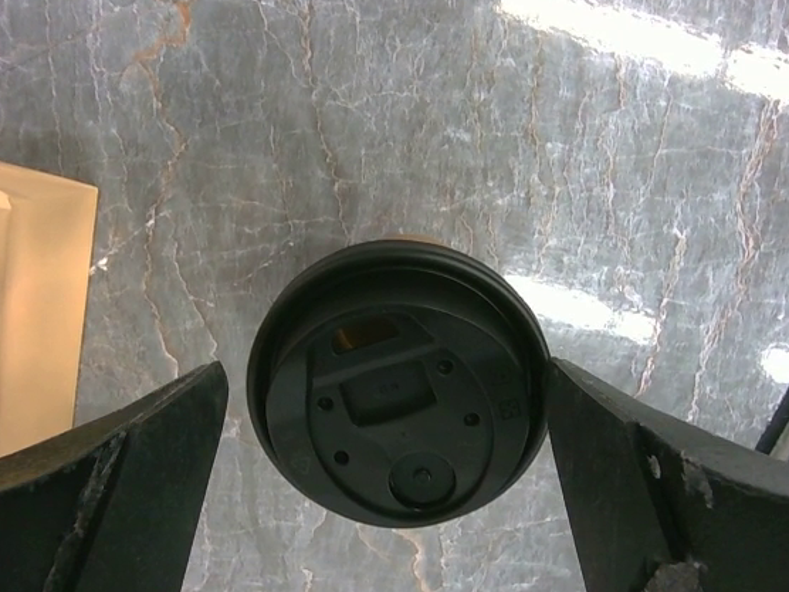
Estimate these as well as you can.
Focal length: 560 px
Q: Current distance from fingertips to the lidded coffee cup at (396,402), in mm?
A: 9
